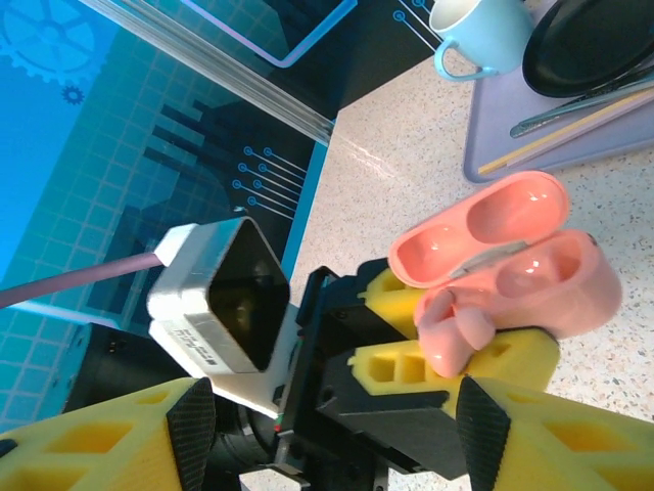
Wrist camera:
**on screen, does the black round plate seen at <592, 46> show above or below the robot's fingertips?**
above

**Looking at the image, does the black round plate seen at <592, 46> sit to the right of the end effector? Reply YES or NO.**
YES

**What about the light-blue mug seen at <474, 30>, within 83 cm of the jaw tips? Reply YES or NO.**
YES

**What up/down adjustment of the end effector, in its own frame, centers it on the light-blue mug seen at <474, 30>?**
up 0.095 m

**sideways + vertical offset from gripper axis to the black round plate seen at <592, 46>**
right 0.252 m, up 0.079 m

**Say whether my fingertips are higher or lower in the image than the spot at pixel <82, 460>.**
higher

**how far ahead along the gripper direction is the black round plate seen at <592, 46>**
0.363 m

